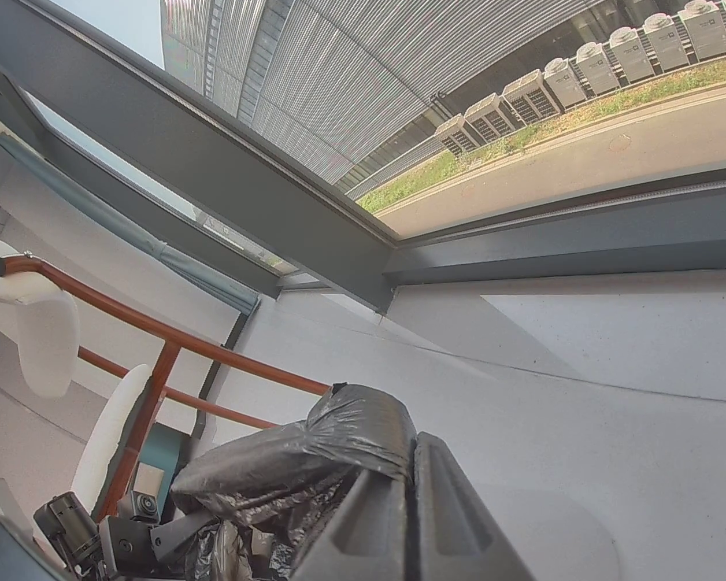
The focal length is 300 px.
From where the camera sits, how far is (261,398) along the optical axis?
4.325 feet

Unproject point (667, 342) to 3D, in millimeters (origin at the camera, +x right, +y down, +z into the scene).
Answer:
(304, 56, 206)

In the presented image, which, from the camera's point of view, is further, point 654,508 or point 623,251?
point 623,251

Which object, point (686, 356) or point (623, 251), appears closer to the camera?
point (686, 356)

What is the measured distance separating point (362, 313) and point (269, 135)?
49.9cm

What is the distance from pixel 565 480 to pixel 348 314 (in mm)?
731

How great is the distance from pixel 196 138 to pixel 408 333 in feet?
1.906

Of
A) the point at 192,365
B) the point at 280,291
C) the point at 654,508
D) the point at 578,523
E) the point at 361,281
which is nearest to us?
the point at 654,508

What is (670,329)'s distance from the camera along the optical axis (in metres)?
0.208

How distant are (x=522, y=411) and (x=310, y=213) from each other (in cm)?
54.2

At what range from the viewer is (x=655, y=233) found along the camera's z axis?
218 millimetres

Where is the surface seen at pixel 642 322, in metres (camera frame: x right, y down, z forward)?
(0.299, 0.037, 0.239)

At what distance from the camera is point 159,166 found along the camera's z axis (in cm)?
50.4

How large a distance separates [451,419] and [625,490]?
0.253m

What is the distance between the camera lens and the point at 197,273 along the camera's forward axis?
8.156 feet

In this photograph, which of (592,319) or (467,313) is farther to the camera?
(467,313)

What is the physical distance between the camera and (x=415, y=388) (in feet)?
1.671

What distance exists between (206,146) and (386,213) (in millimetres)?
400

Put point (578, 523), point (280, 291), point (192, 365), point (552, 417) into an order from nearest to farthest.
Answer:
point (578, 523)
point (552, 417)
point (280, 291)
point (192, 365)

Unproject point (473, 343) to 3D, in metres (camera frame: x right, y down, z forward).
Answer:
(0.172, 0.085, 0.446)

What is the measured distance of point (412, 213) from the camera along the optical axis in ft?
1.983

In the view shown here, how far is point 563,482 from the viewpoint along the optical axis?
0.778 feet

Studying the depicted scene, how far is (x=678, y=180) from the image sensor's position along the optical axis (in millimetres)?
203
